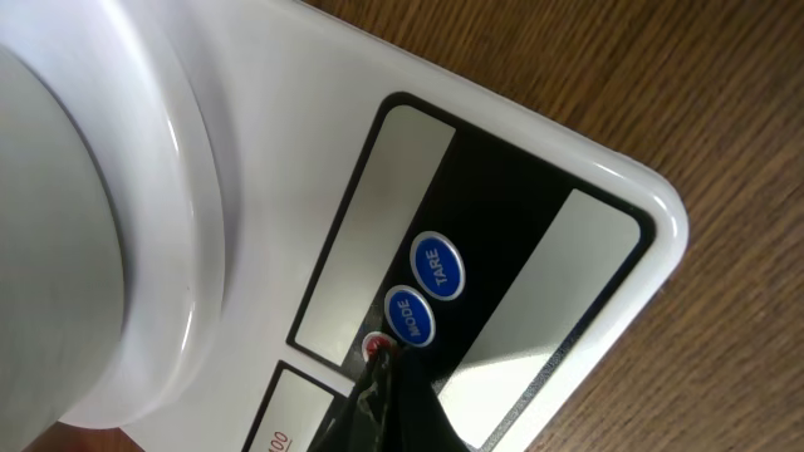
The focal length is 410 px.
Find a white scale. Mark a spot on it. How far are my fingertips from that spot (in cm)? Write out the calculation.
Where the fingertips would meet: at (398, 371), depth: about 9.5 cm
White scale: at (294, 148), depth: about 9.0 cm
Ahead = object depth - fingertip depth = 9.0 - 9.5 = -0.5 cm
Right of the fingertips: about -2.3 cm
Down from the fingertips: about -5.1 cm
Total distance = sqrt(ahead^2 + right^2 + down^2) = sqrt((-0.5)^2 + (-2.3)^2 + (-5.1)^2) = 5.6 cm
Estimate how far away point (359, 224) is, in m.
0.089
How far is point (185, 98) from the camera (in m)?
0.085
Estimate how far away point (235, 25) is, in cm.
8.9
